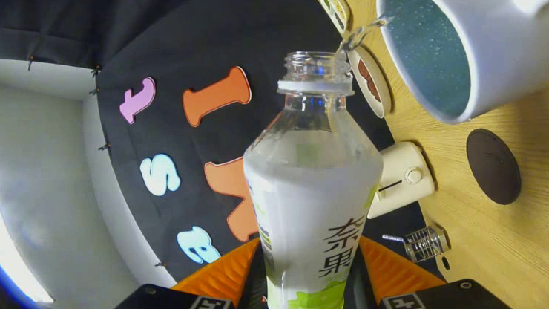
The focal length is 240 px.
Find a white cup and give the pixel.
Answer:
(495, 37)

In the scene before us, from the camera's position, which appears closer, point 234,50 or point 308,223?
point 308,223

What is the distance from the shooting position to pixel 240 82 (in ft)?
2.699

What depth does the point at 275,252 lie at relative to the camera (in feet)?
0.358

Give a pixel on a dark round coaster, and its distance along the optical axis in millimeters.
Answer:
(493, 166), 185 millimeters

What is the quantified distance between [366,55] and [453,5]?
496 mm

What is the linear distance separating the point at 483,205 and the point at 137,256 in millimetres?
2437

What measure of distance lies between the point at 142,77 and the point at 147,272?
1943 millimetres

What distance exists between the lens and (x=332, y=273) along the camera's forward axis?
10.9 centimetres

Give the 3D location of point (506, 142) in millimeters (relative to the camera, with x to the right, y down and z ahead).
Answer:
(215, -7, 150)

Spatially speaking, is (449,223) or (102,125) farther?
(102,125)

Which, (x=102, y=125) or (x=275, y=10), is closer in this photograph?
(x=275, y=10)

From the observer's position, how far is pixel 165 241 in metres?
1.071

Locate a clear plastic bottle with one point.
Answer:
(313, 193)

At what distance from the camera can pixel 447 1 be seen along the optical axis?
0.154ft

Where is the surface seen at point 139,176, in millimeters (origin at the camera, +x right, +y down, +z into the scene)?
(-672, 135, 1074)

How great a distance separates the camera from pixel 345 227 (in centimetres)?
9.4

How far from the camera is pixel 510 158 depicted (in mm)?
151

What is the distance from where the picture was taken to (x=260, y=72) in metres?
0.795

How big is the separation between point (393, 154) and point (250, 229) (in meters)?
0.620
